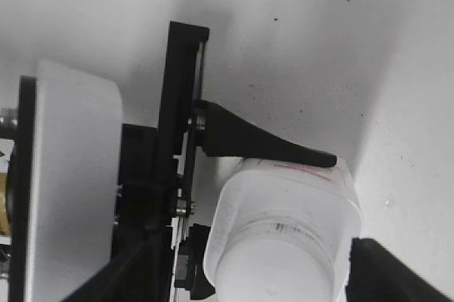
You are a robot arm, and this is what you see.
From fingertips to the white cap at (x=273, y=280), what's the distance, in millimetres?
Answer: 13
Should the hand be moved left or right to match up with the bottle at (x=288, y=218)?
Answer: right
What's the remaining forward stroke to the bottle at (x=288, y=218), in millimetres?
Answer: 23
